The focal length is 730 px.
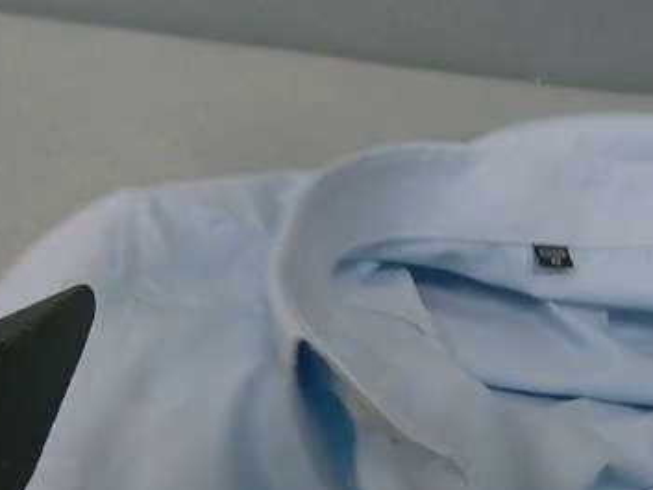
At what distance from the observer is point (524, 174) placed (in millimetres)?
276

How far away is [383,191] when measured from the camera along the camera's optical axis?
10.46 inches

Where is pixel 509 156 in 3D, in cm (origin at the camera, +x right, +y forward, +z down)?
(6.8, 27.6, -3.3)

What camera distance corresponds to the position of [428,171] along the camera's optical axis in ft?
0.884

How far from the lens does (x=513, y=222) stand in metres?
0.273

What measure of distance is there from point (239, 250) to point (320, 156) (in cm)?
12.0

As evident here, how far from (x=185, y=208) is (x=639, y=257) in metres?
0.166

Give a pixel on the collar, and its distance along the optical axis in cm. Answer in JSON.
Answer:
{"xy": [346, 215], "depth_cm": 26.1}

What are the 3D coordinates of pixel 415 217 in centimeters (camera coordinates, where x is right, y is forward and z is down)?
(3.3, 27.1, -1.0)

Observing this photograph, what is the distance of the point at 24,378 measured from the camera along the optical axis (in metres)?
0.100

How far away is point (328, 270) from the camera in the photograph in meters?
0.256

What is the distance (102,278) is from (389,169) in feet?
0.348

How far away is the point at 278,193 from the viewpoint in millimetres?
285

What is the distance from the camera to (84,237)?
235 mm

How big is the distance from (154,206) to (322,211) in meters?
0.058
